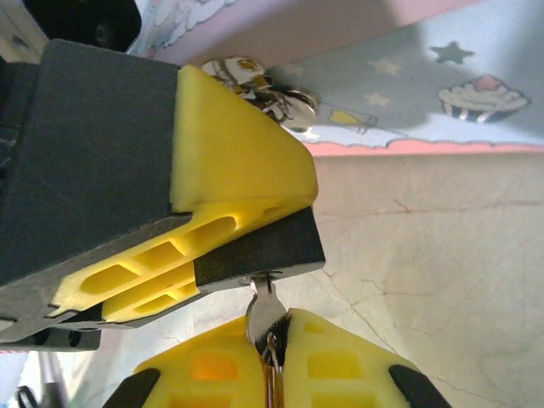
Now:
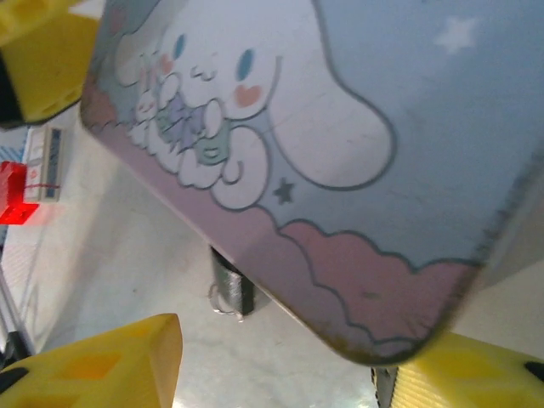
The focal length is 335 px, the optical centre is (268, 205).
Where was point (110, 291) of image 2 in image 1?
hidden
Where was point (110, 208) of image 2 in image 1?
hidden
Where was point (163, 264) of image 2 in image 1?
hidden
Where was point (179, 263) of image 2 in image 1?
hidden
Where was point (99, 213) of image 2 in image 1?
hidden
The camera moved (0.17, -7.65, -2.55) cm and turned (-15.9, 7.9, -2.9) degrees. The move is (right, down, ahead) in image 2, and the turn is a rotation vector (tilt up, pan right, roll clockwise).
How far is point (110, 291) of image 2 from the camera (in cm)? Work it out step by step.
Same point in image 1: hidden, so can't triangulate
Depth by eye ≈ 27.8 cm
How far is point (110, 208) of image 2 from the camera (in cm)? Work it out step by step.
Same point in image 1: hidden, so can't triangulate
Depth by eye ≈ 29.1 cm
